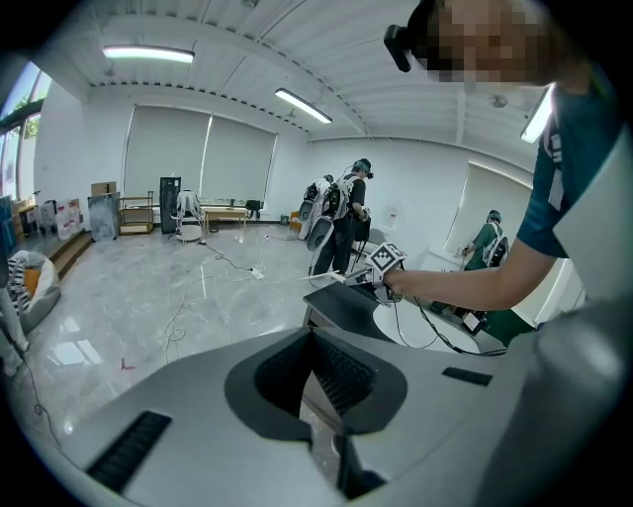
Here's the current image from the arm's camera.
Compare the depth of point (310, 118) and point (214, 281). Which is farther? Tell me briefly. Point (310, 118).
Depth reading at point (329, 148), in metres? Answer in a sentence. The depth is 3.88 m.
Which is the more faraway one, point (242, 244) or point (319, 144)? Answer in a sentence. It would be point (319, 144).
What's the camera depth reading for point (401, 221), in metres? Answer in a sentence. It's about 2.97 m away.
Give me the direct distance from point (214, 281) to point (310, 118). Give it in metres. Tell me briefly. Around 4.33 m, point to point.
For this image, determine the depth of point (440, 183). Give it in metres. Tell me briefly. About 2.32 m from the camera.
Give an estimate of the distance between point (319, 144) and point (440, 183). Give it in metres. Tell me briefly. About 3.59 m, straight-line.
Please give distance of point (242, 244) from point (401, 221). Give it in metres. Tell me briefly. Somewhere around 3.34 m.
